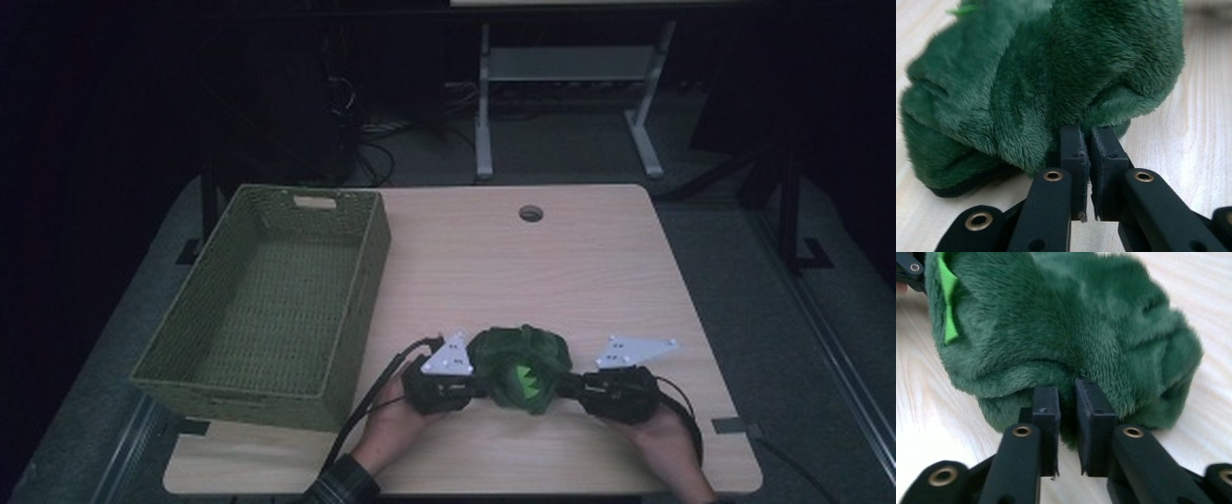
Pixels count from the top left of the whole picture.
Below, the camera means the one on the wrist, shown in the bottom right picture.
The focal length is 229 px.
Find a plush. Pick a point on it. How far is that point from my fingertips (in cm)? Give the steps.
Where the fingertips would meet: pixel (1059, 391), depth ≈ 11.2 cm
Plush: pixel (1071, 331), depth ≈ 9.5 cm
Ahead = object depth − fingertip depth = 9.5 − 11.2 = -1.7 cm
Right of the fingertips ≈ 0.4 cm
Down from the fingertips ≈ -2.6 cm
Straight-line distance = √(ahead² + right² + down²) = √((-1.7)² + 0.4² + (-2.6)²) = 3.1 cm
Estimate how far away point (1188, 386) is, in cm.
10.9
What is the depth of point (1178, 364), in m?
0.098
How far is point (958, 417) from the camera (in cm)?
15.8
